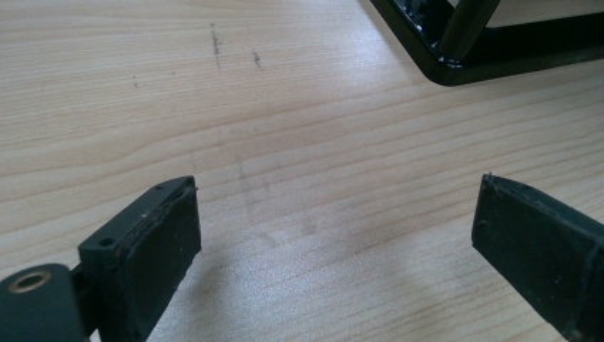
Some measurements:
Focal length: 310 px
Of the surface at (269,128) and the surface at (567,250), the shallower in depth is the surface at (567,250).
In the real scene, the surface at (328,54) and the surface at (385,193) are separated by 91 mm, point to point.
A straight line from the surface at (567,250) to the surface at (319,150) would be 94 mm long.
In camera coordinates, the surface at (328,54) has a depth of 177 mm.
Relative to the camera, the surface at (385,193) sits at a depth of 131 mm.
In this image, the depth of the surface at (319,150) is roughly 141 mm.
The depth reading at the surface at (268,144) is 140 mm.
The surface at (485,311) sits 108 mm from the camera.
